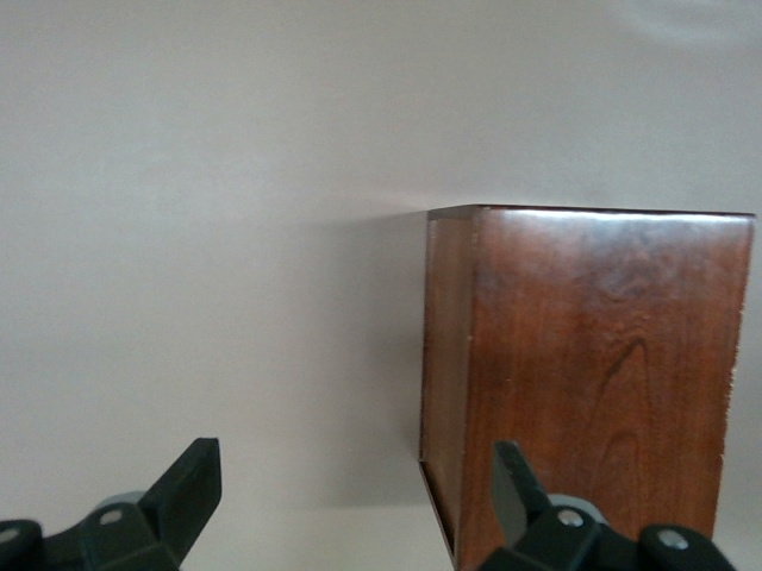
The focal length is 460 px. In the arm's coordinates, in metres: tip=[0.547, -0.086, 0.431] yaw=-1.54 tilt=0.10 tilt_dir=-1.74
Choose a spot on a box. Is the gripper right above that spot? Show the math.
Box: at (597, 381)
Going straight down, the gripper lands at: (345, 303)
Gap right in the picture: about 0.225 m
Gap up in the picture: about -0.051 m
Picture right, in the arm's axes = (cos(yaw), sin(yaw)) = (cos(-1.54), sin(-1.54)) = (0.031, -1.000)
Picture up, in the arm's axes = (-sin(yaw), cos(yaw)) = (1.000, 0.031)
Move = gap right * picture right + gap up * picture up = 0.225 * (0.031, -1.000) + (-0.051) * (1.000, 0.031) = (-0.044, -0.227) m
New position = tip + move = (0.547, -0.086) + (-0.044, -0.227) = (0.503, -0.313) m
Length of the move = sqrt((-0.044)^2 + (-0.227)^2) = 0.231 m
Lined up (within 0.02 m)? 0.231 >= 0.02, so no
